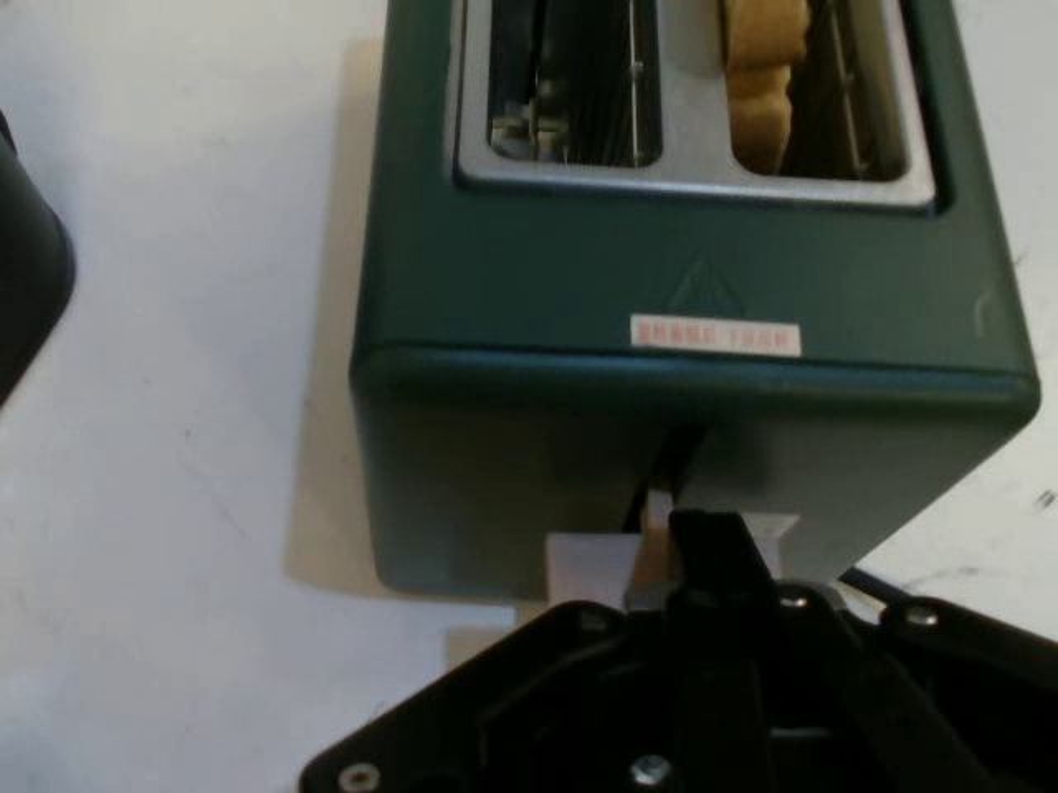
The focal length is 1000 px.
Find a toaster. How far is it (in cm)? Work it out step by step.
Location: (612, 313)
Endpoints: (359, 299), (1017, 299)
Size in pixels = 1017 − 359 = 658 px
Actual size ≈ 12.1 cm
Depth = focal length × actual size ÷ size in pixels = 1000 × 12.1 ÷ 658 = 18.4 cm
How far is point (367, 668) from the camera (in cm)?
30.0
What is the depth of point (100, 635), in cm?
29.9
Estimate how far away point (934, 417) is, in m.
0.180
